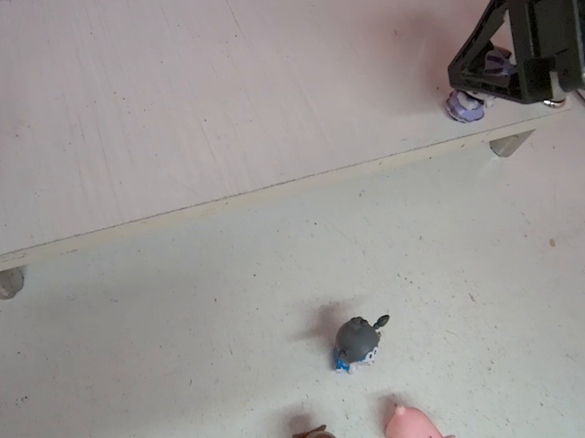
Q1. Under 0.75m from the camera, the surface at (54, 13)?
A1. Yep

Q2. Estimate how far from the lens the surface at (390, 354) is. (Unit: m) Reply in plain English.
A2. About 0.315m from the camera.

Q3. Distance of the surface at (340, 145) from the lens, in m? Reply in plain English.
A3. 0.315m, roughly.

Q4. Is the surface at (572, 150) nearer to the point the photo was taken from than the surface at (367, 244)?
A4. Nope

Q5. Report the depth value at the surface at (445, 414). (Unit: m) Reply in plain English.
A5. That's 0.303m.

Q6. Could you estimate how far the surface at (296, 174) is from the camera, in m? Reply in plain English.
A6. Estimated at 0.293m.

